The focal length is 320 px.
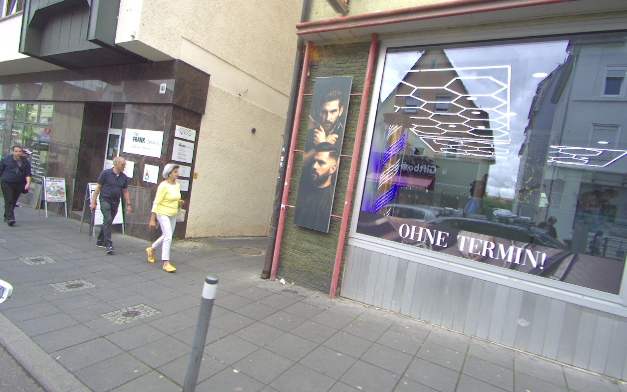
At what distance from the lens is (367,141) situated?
4346 mm

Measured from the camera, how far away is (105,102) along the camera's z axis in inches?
309

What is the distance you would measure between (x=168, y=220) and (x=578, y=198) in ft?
38.7

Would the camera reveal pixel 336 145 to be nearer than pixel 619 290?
No

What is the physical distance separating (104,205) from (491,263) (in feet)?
20.1

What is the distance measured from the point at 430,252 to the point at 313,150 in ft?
6.84

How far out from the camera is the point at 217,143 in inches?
306

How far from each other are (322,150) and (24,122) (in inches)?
505

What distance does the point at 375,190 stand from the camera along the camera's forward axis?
15.5ft

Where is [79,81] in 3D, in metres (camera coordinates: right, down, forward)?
(-6.29, -3.16, 8.60)

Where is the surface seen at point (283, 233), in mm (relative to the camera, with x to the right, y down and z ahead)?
(-479, 428, 4989)

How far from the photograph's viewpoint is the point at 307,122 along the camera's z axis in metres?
4.88

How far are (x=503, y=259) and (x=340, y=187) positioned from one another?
2143mm

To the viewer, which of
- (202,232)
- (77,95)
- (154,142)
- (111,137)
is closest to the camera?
(154,142)

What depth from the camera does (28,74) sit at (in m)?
10.4

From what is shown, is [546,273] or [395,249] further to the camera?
[395,249]

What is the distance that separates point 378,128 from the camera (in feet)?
15.1

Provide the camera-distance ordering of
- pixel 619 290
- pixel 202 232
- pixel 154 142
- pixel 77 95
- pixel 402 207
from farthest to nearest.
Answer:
pixel 77 95 → pixel 202 232 → pixel 154 142 → pixel 402 207 → pixel 619 290

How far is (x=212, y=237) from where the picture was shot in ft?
26.5

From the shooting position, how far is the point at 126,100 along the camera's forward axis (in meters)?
7.31

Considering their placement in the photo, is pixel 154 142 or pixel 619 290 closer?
pixel 619 290

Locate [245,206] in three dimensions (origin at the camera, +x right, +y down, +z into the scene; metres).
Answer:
(-1.93, 0.04, 8.92)

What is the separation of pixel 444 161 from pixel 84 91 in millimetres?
11757
